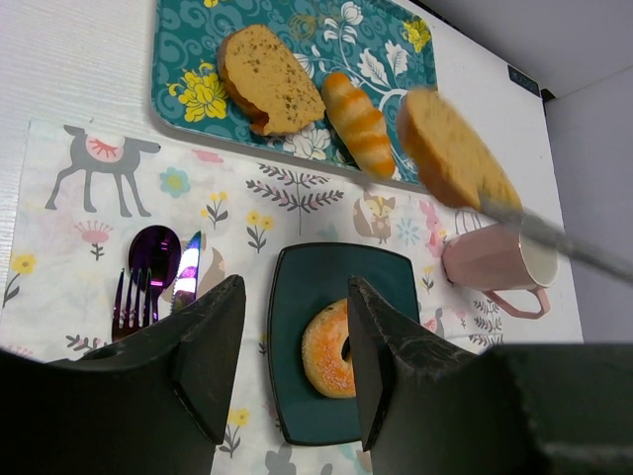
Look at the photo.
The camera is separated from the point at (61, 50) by 30cm.
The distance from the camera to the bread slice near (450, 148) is 17cm.
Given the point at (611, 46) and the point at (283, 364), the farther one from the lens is the point at (611, 46).
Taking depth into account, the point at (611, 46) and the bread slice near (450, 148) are 74cm apart.
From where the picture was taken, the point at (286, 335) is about 34cm away.
